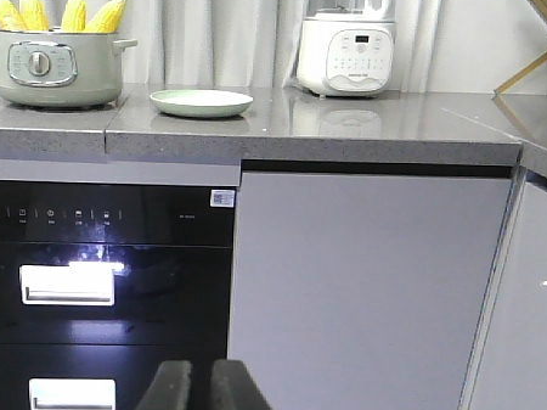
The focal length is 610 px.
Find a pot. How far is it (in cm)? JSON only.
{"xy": [43, 69], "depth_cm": 105.5}
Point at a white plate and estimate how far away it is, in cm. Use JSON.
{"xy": [184, 108], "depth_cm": 107.7}
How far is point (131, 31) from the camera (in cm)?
151.8
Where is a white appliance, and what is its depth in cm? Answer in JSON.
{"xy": [345, 51], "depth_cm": 132.2}
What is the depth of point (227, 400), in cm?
9.9
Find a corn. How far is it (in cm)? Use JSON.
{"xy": [105, 21], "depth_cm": 112.7}
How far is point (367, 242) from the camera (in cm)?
105.9
